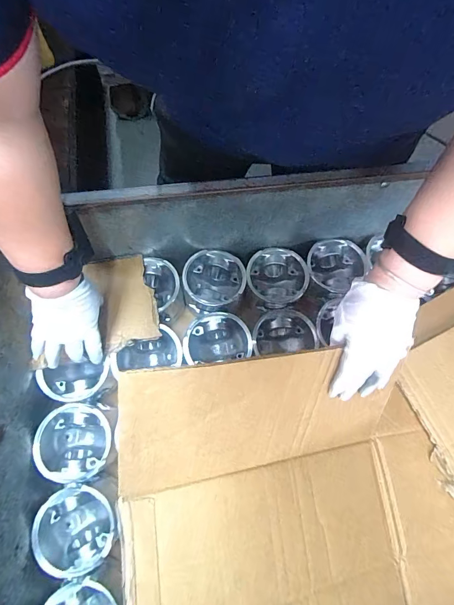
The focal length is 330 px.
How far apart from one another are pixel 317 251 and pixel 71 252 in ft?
1.457

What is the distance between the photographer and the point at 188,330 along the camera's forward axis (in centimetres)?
55.2

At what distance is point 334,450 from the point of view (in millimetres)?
479

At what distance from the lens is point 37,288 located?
38.6 cm

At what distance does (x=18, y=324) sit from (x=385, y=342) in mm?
509

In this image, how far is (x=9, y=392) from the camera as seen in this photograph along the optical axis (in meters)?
0.461

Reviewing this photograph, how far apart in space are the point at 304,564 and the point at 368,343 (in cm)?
30.9

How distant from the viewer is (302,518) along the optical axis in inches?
17.31

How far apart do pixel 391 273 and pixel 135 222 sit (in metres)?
0.359

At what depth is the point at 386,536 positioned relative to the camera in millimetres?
471

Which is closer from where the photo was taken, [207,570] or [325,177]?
[207,570]

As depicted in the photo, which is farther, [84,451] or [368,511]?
[84,451]

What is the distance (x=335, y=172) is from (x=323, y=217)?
0.101 metres

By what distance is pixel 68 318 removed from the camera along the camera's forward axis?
17.53 inches

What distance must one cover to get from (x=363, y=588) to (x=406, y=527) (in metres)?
0.106

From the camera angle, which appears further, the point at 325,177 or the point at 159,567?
the point at 325,177

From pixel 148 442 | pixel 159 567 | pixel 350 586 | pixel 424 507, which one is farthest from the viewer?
pixel 424 507

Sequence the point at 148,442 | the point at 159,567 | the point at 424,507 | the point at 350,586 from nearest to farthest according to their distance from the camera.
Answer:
the point at 148,442, the point at 159,567, the point at 350,586, the point at 424,507

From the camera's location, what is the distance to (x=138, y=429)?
0.320 m

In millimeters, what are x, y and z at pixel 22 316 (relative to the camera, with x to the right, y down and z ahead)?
(-317, 22, 507)

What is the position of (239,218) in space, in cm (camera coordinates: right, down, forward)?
(2.0, -13.7, 53.0)

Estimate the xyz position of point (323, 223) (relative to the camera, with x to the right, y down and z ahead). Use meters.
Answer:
(0.173, -0.142, 0.587)

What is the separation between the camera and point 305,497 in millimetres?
448
